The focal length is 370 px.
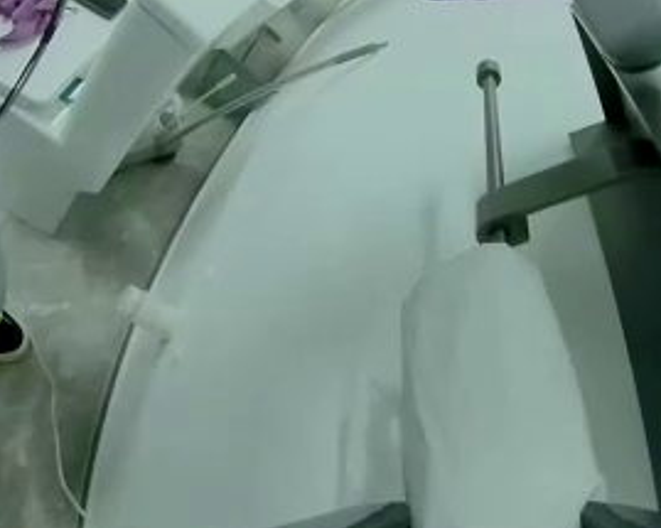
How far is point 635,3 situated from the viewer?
2.95 inches

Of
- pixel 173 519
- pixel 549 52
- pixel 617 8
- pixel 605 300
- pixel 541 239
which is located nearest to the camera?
pixel 617 8

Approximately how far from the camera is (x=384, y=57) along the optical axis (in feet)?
2.413

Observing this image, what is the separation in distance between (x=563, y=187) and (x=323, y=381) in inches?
9.25

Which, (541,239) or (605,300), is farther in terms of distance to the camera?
(541,239)

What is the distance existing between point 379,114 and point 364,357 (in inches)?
15.39

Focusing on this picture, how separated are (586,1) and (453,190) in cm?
22.8

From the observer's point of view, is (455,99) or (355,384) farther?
(455,99)

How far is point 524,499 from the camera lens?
2.67 inches

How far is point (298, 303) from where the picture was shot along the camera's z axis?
0.391 metres

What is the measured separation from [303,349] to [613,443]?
10.49 inches

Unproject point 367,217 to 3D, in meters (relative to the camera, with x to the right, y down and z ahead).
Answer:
(0.035, -0.047, 0.386)

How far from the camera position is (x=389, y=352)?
0.257m

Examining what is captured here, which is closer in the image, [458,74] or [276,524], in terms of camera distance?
[276,524]

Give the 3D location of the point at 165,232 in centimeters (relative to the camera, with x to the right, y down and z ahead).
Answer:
(-48.2, -9.7, 116.2)

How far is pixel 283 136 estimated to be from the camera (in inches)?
33.97

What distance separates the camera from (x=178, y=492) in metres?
0.400

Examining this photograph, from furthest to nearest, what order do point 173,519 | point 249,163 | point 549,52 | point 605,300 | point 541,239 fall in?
point 249,163 > point 173,519 > point 549,52 > point 541,239 > point 605,300

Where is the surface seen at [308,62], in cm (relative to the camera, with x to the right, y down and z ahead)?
(-11.6, -70.7, 134.0)

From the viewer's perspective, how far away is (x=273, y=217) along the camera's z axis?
58.7 cm

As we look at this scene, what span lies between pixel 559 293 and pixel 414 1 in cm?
111.1

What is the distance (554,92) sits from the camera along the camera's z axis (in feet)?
0.945

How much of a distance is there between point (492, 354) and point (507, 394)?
0.011 m
